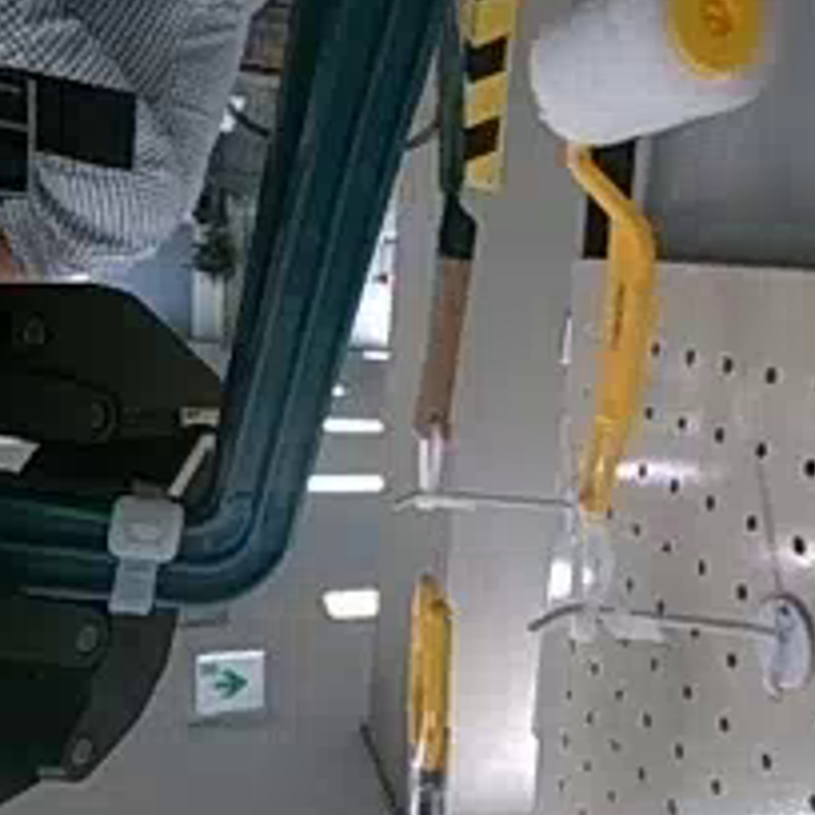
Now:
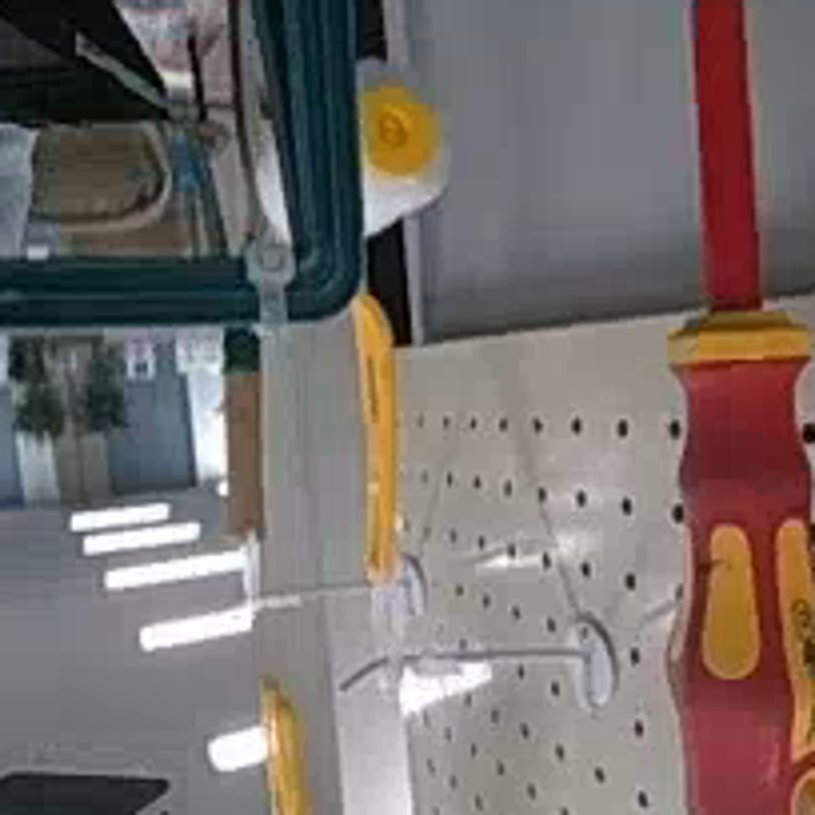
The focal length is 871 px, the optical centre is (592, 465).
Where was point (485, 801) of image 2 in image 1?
[623, 745]
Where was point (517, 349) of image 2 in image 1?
[762, 287]
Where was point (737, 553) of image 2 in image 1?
out of view
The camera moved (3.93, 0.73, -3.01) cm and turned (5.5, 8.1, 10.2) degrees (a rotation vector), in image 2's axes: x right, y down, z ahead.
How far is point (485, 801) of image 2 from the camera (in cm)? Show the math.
Match in image 1: (623, 745)
Lens distortion: small
Without the rotation = (623, 745) rotated by (-5.5, -8.1, -10.2) degrees = (558, 841)
Parallax in x = 558 − 485 = 73 px
Pixels from centre = 558 − 592 = -34 px
Depth = (focal length × move right − pixels from centre × move ahead) ÷ parallax = (871 × 3.93 − (-34) × (-3.01)) ÷ 73 = (3423.03 − 102.34) ÷ 73 = 3320.69 ÷ 73 = 45.5 cm
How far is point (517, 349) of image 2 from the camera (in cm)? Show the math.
Match in image 1: (762, 287)
Lens distortion: small
Without the rotation = (762, 287) rotated by (-5.5, -8.1, -10.2) degrees = (610, 359)
Parallax in x = 610 − 517 = 93 px
Pixels from centre = 610 − 592 = 18 px
Depth = (focal length × move right − pixels from centre × move ahead) ÷ parallax = (871 × 3.93 − 18 × (-3.01)) ÷ 93 = (3423.03 − (-54.18)) ÷ 93 = 3477.21 ÷ 93 = 37.4 cm
